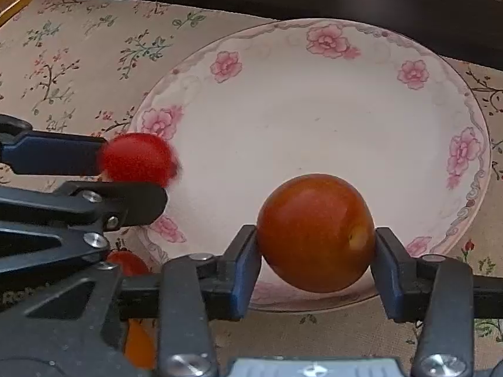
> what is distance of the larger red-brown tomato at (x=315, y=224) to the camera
roughly 12 centimetres
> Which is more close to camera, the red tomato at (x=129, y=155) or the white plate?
the red tomato
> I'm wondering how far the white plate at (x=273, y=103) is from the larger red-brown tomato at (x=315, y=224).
roughly 14 centimetres
